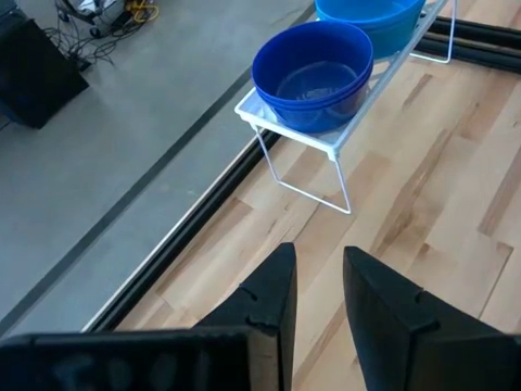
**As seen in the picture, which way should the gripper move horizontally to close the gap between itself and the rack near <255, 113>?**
left

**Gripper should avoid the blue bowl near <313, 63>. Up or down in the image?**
down

